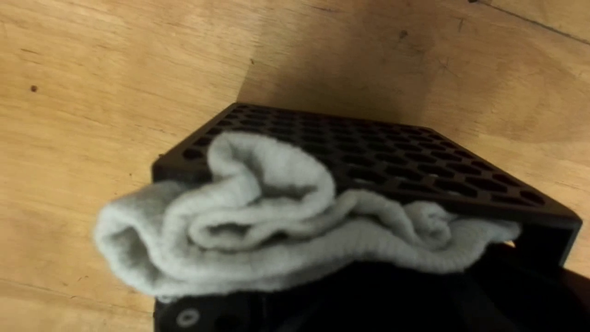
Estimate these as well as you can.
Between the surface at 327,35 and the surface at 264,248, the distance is 178 mm.
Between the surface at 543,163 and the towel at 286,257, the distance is 256 mm.
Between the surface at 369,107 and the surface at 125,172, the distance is 185 mm.
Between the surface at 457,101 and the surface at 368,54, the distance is 72 mm.
